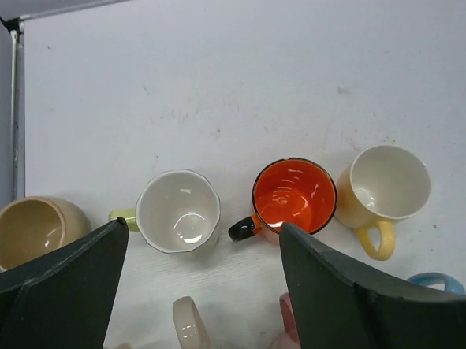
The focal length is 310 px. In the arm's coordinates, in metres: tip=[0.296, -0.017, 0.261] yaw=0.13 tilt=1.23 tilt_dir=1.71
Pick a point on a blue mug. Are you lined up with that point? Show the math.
Blue mug: pixel (428, 279)
Spot straight below the gripper: (219, 273)
Gap right in the image ≈ 0.213 m
Gap up in the image ≈ -0.011 m
Image right, in the arm's axes = (cos(yaw), sin(yaw)) = (cos(0.13), sin(0.13)) = (0.992, 0.130)
Image up, in the arm's axes = (-sin(yaw), cos(yaw)) = (-0.130, 0.992)
Move = gap right × image right + gap up × image up = 0.213 × (0.992, 0.130) + (-0.011) × (-0.130, 0.992) = (0.213, 0.017) m
Target = tip + move = (0.296, -0.017) + (0.213, 0.017) = (0.509, 0.000) m
Distance to move = √(0.213² + 0.017²) = 0.214 m
Lined up (within 0.02 m)? 0.214 ≥ 0.02, so no
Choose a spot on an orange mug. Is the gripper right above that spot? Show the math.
Orange mug: pixel (293, 191)
Spot straight below the gripper: (219, 273)
Gap right in the image ≈ 0.095 m
Gap up in the image ≈ 0.102 m
Image right, in the arm's axes = (cos(yaw), sin(yaw)) = (cos(0.13), sin(0.13)) = (0.992, 0.130)
Image up, in the arm's axes = (-sin(yaw), cos(yaw)) = (-0.130, 0.992)
Move = gap right × image right + gap up × image up = 0.095 × (0.992, 0.130) + 0.102 × (-0.130, 0.992) = (0.081, 0.114) m
Target = tip + move = (0.296, -0.017) + (0.081, 0.114) = (0.377, 0.097) m
Distance to move = √(0.081² + 0.114²) = 0.140 m
Lined up (within 0.02 m)? 0.140 ≥ 0.02, so no
